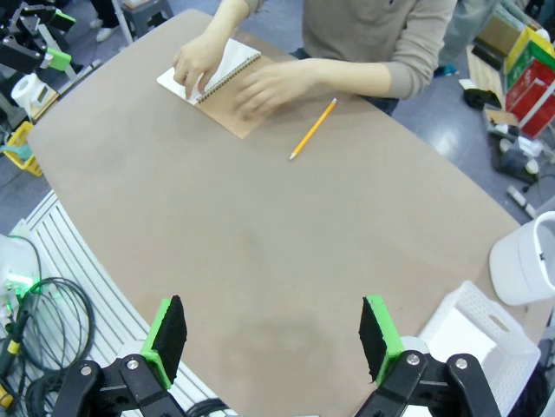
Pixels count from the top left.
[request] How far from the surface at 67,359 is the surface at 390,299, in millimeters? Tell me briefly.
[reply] The 3D distance between the surface at 390,299 and the surface at 67,359 comes to 693 mm.
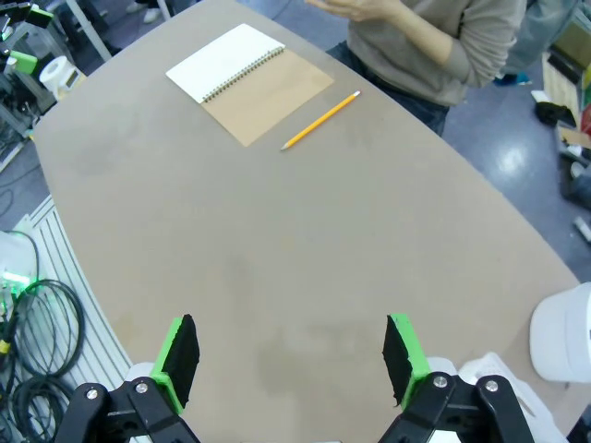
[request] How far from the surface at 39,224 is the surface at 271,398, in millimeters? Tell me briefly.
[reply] The 3D distance between the surface at 271,398 and the surface at 39,224 comes to 731 mm.
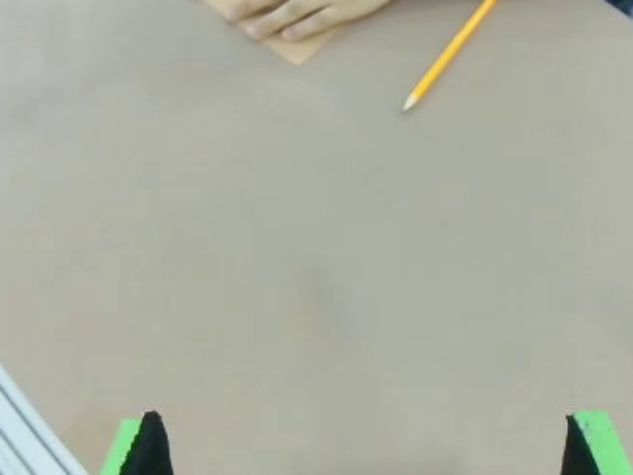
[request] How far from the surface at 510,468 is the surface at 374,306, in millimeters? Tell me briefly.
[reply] The 3D distance between the surface at 374,306 and the surface at 510,468 comes to 151 mm.
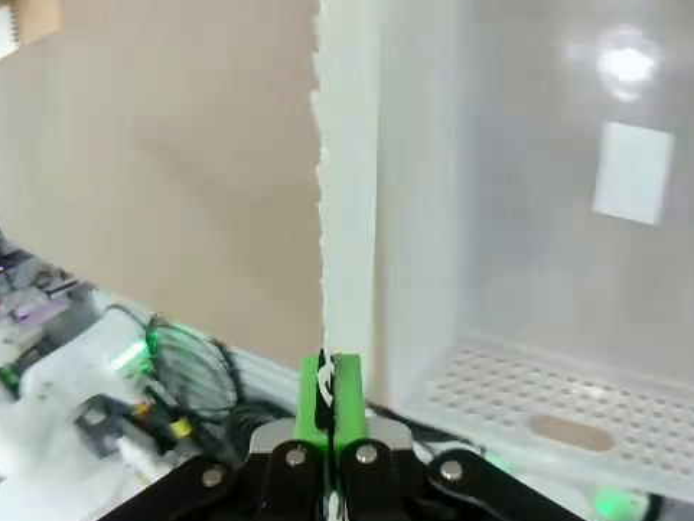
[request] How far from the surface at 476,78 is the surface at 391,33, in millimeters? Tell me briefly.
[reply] The 3D distance between the surface at 391,33 and the surface at 476,78 comes to 75 mm.
